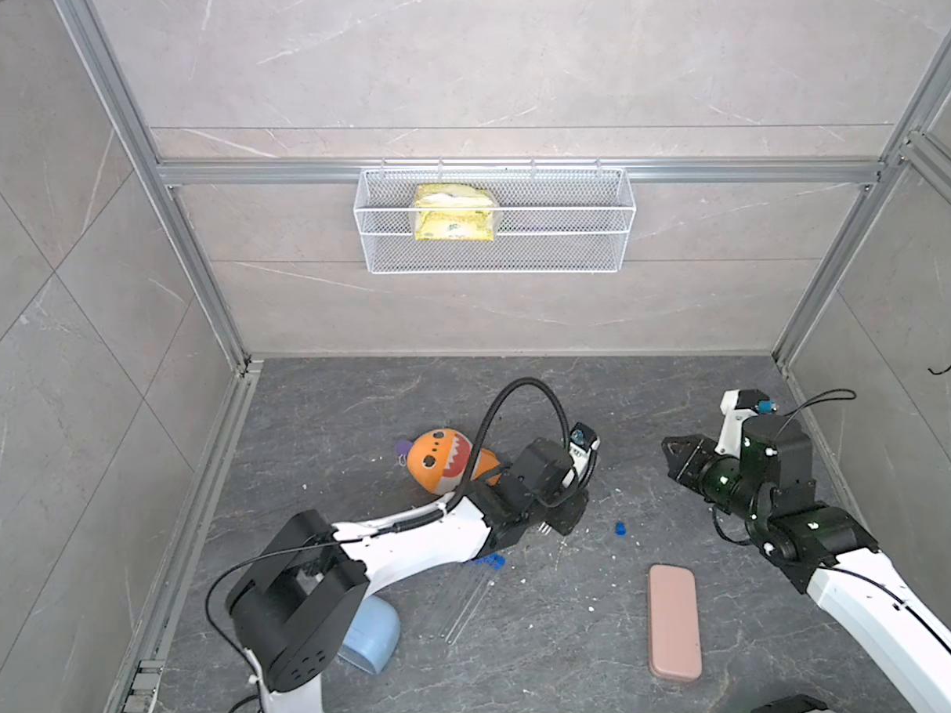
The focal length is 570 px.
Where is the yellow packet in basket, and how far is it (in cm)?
(464, 217), 88.2 cm
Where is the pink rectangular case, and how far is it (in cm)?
(673, 655), 82.1 cm
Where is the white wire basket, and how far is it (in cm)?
(540, 229), 95.8 cm
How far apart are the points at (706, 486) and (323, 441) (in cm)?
70.6
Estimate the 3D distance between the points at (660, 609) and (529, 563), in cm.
21.1
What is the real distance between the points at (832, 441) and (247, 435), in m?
1.153
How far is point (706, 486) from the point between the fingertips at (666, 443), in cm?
12.1
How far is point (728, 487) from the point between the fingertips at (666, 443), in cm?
15.1
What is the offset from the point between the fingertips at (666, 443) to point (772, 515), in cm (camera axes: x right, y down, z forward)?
4.2, 6.0, -21.1
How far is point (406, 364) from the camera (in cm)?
122.8
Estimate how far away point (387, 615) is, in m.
0.807
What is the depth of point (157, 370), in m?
0.982
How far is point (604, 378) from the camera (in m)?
1.197
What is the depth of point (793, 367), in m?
1.273
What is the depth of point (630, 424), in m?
1.121
